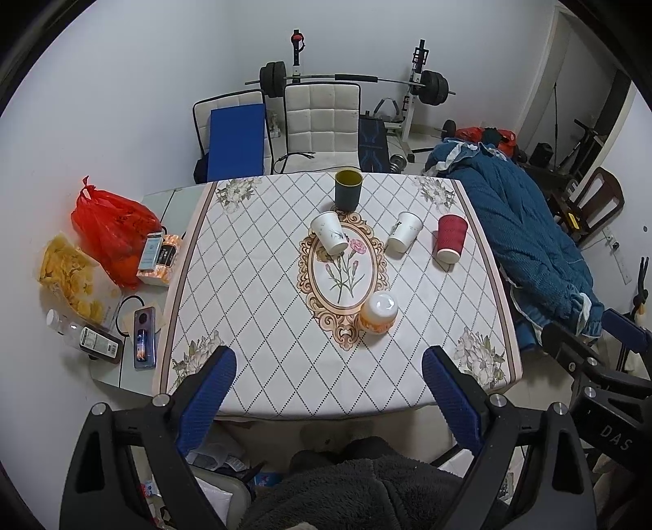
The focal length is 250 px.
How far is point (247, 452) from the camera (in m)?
0.946
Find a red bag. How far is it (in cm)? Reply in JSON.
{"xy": [118, 227], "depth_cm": 48.6}
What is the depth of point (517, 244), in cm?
106.4
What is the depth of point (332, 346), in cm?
50.9
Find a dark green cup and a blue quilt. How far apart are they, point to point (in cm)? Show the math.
Dark green cup: at (347, 179), depth ≈ 63.9 cm
Blue quilt: at (540, 251), depth ≈ 100.0 cm
Offset across the image ≈ 112.3 cm
Depth offset = 100.0 - 63.9 = 36.1 cm
Distance = √(offset across the image² + depth offset²) = √(112.3² + 36.1²) = 118.0 cm
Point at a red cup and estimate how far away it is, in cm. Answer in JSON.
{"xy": [453, 227], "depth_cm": 58.0}
